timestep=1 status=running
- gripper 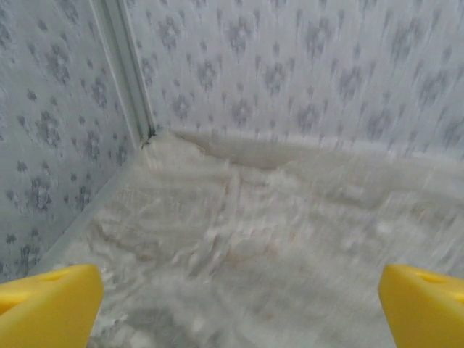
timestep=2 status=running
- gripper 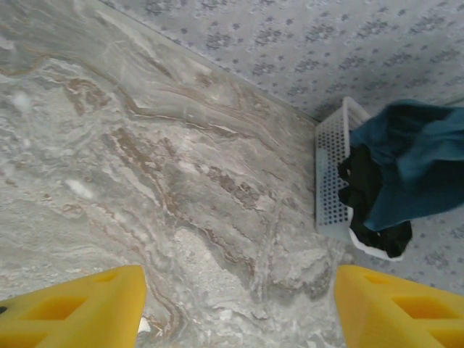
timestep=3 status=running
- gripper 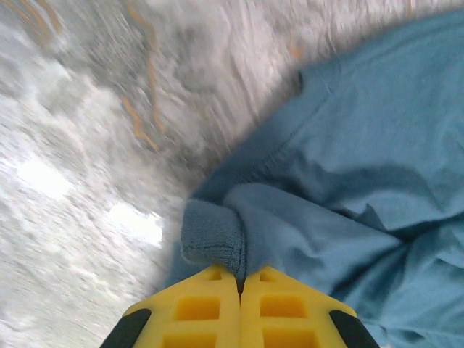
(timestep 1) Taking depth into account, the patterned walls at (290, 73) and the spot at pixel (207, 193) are 23.0 cm apart.
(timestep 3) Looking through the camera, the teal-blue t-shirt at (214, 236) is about 9.2 cm away.
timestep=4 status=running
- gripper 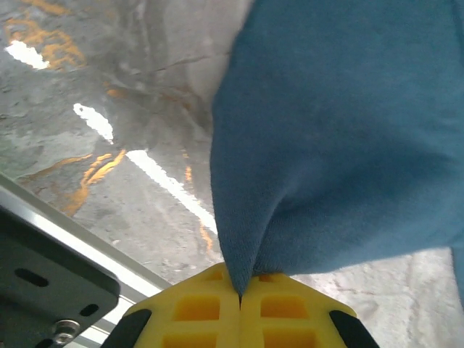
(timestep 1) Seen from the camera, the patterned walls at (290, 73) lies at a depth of 44.7 cm.
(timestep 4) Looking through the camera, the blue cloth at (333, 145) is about 14.8 cm away.
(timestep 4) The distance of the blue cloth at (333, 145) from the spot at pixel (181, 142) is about 7.8 cm.
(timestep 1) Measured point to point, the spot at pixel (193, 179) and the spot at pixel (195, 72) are 19.2 cm apart.
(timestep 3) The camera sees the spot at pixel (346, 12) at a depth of 13.6 cm.
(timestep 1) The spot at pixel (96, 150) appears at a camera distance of 45.8 cm.
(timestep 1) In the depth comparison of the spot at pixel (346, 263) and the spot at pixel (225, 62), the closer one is the spot at pixel (346, 263).
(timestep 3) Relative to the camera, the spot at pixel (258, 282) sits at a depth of 7.7 cm.
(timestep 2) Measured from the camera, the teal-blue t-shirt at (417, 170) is 48.6 cm away.
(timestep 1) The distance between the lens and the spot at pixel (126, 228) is 35.7 cm.
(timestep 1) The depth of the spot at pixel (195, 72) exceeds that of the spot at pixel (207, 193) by 8.4 cm.
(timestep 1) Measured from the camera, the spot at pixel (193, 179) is 42.3 cm away.
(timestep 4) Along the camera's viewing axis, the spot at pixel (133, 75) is 11.1 cm out.
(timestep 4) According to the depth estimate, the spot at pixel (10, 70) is 10.2 cm from the camera.
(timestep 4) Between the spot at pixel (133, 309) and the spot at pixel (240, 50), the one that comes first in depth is the spot at pixel (133, 309).
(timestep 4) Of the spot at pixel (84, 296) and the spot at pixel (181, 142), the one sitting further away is the spot at pixel (84, 296).
